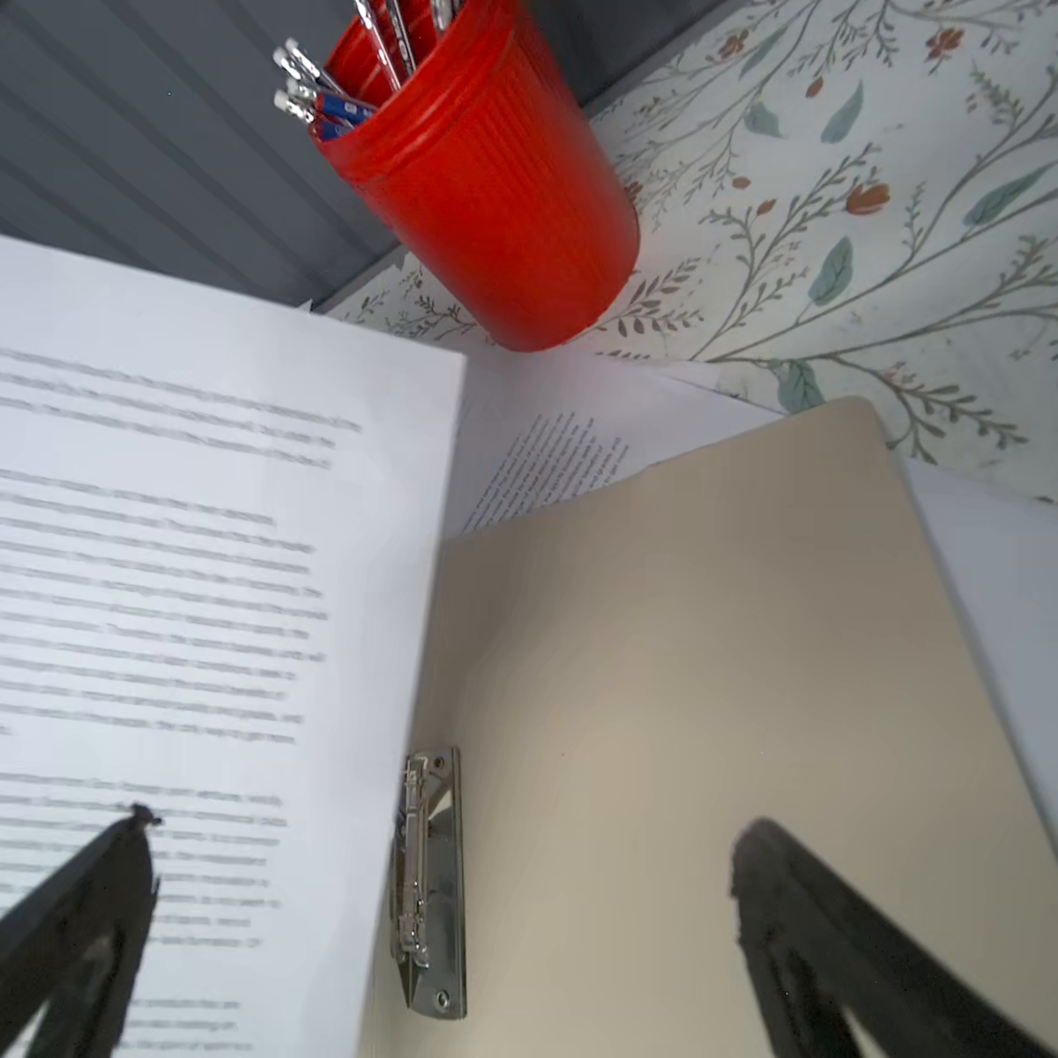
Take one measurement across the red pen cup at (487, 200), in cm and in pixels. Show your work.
Actual size: about 14.7 cm
Endpoints: (418, 69), (563, 341)
Apparent size = sqrt((563 - 418)^2 + (341 - 69)^2) = 308 px
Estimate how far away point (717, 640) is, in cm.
23.3
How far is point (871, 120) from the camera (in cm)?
26.8
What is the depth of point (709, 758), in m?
0.22
